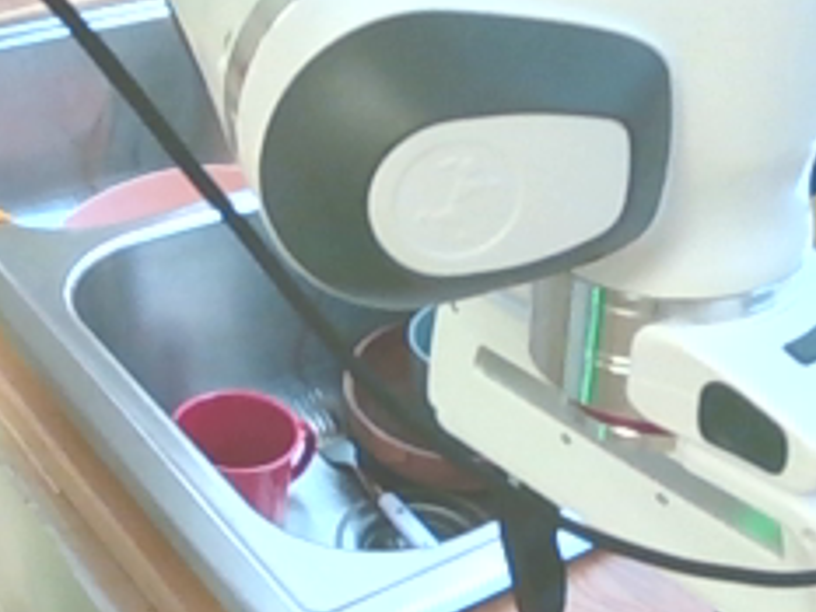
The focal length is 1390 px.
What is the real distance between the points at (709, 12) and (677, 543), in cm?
19.0
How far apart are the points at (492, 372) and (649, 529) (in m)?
0.085
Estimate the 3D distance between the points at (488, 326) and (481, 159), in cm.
16.7
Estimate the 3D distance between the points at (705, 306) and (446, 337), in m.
0.143
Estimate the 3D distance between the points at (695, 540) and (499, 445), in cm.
9.6
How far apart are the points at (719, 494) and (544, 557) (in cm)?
12.2
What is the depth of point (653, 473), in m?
0.470
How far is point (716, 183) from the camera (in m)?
0.386
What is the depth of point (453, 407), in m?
0.550
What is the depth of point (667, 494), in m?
0.468
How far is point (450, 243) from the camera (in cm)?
36.0
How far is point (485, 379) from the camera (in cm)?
52.6
